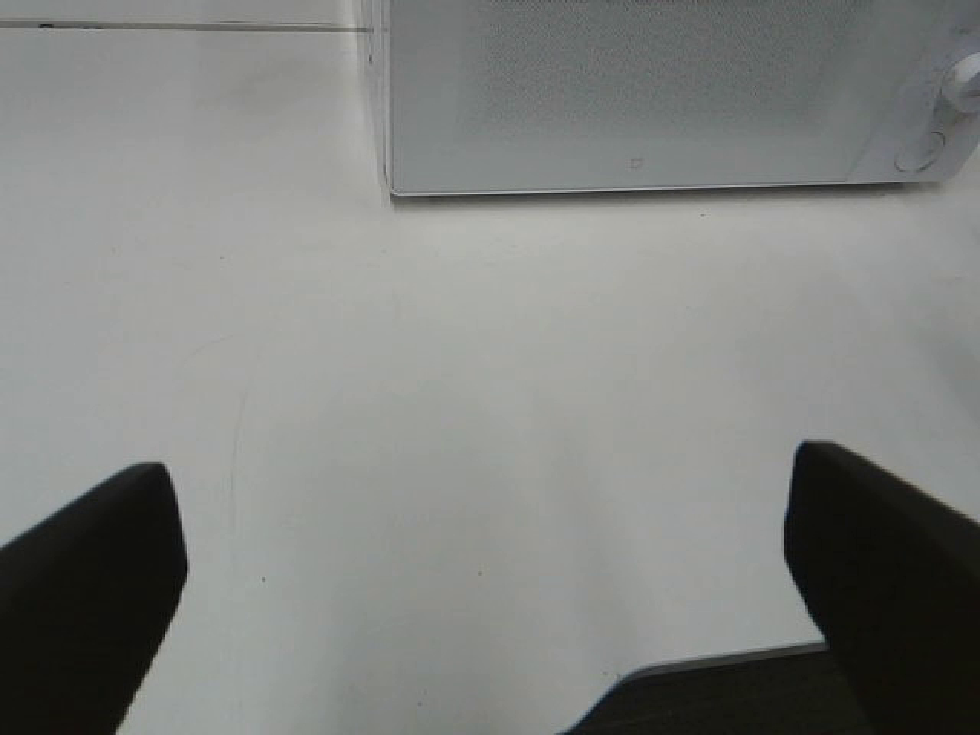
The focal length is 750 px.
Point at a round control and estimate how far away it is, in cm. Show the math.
Pixel: (960, 84)
Opposite edges: (960, 60), (960, 112)
Apparent size = 112 − 60 = 52 px
Physical size ≈ 3.6 cm
Depth = focal length × physical size / apparent size = 750 × 3.6 / 52 = 51.9 cm
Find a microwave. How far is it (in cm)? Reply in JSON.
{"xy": [501, 95], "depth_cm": 46.8}
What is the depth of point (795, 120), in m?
0.52
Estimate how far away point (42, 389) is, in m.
0.42
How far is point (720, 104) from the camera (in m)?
0.50
